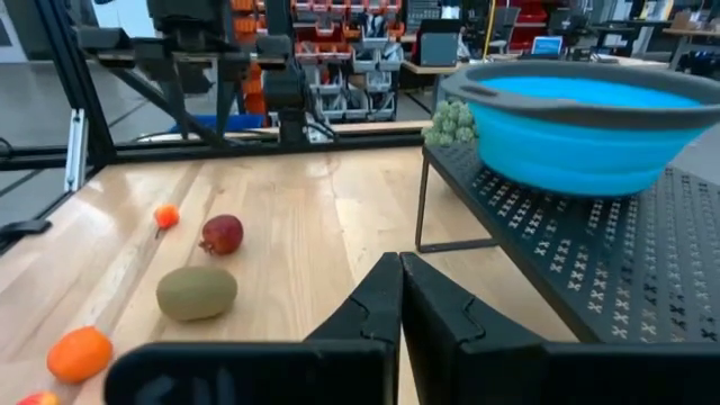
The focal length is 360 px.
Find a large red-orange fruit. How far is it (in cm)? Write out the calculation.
Pixel: (223, 232)
Opposite edges: (203, 235), (243, 235)
Size in the image = 243 - 203 = 40 px
Actual size ≈ 4.6 cm
Depth = focal length * actual size / size in the image = 360 * 4.6 / 40 = 41.4 cm
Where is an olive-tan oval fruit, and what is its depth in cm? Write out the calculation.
Pixel: (196, 293)
Opposite edges: (196, 267), (196, 318)
Size in the image = 318 - 267 = 51 px
Actual size ≈ 4.9 cm
Depth = focal length * actual size / size in the image = 360 * 4.9 / 51 = 34.6 cm
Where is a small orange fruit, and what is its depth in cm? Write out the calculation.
Pixel: (81, 353)
Opposite edges: (62, 338), (96, 372)
Size in the image = sqrt((96 - 62)^2 + (372 - 338)^2) = 48 px
Actual size ≈ 4.0 cm
Depth = focal length * actual size / size in the image = 360 * 4.0 / 48 = 30.0 cm
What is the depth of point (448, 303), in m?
0.071
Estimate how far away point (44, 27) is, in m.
0.572
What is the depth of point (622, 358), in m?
0.033
